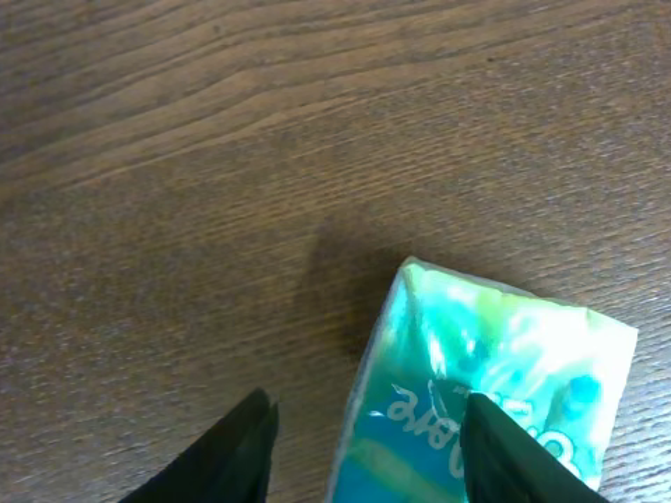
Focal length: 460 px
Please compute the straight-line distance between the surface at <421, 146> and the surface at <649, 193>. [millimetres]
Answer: around 62 millimetres
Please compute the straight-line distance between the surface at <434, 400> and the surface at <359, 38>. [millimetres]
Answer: around 97 millimetres
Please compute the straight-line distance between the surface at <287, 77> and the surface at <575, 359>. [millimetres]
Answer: around 102 millimetres
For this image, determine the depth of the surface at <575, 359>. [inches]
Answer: around 3.6 inches
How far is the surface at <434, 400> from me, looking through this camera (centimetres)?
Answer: around 9.3 centimetres
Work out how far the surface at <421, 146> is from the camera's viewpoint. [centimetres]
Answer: around 12.2 centimetres
